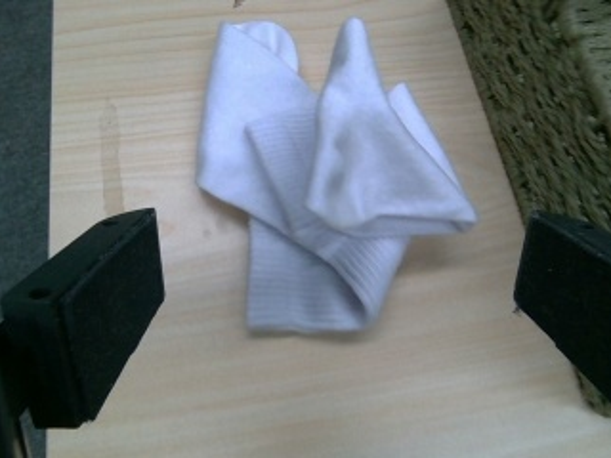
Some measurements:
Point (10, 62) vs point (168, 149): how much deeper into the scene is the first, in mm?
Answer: 738 mm
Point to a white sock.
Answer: (327, 172)
